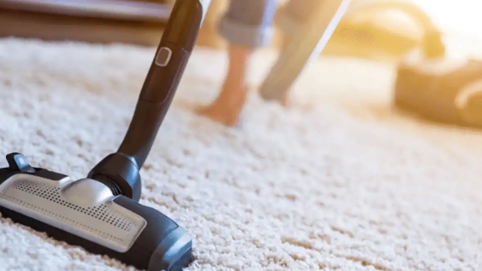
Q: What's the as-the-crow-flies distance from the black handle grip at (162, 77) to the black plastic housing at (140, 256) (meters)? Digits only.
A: 0.242
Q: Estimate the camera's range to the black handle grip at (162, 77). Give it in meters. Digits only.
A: 1.170
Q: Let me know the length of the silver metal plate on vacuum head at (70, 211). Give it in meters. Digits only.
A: 0.163
